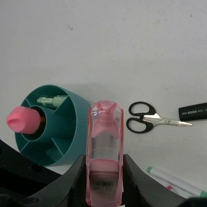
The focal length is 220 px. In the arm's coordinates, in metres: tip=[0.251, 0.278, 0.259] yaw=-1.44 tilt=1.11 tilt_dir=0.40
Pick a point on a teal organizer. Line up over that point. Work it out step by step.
Teal organizer: at (69, 150)
Spot straight below the gripper: (105, 154)
Gap right in the picture ≈ -0.151 m
Gap up in the picture ≈ 0.017 m
Picture right, in the arm's axes = (cos(yaw), sin(yaw)) = (cos(-1.44), sin(-1.44)) = (0.130, -0.991)
Picture up, in the arm's axes = (-sin(yaw), cos(yaw)) = (0.991, 0.130)
Move = gap right × picture right + gap up × picture up = -0.151 × (0.130, -0.991) + 0.017 × (0.991, 0.130) = (-0.003, 0.152) m
Target = tip + move = (0.251, 0.278) + (-0.003, 0.152) = (0.248, 0.430) m
Length of the move = √((-0.003)² + 0.152²) = 0.152 m
Already lined up (within 0.02 m)? 0.152 ≥ 0.02, so no
